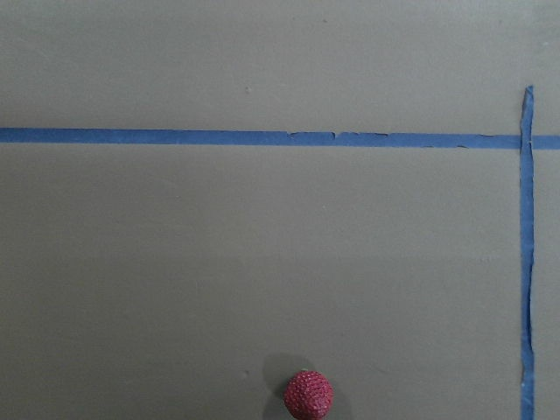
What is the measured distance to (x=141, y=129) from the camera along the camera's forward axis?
0.898ft

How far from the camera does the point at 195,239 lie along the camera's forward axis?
0.899 ft

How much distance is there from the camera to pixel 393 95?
279 mm

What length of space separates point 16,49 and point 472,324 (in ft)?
1.185

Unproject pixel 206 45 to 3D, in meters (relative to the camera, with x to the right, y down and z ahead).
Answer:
(-0.050, -0.113, 0.276)

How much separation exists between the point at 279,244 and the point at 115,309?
117mm

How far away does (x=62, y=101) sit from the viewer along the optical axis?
0.272 m

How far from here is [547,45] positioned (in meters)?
0.283

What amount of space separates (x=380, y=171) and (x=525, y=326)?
0.483ft

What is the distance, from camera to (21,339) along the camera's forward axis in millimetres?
269

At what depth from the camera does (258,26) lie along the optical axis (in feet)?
0.909

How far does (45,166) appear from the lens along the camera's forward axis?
0.271 metres

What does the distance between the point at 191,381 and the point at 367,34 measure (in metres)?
0.263

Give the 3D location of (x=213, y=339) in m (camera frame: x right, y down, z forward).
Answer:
(-0.045, 0.086, 0.273)

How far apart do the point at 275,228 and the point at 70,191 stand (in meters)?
0.139

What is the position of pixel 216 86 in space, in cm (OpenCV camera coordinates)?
(-4.3, -8.6, 27.6)

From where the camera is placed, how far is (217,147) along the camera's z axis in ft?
0.903

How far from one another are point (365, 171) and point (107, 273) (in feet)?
0.613
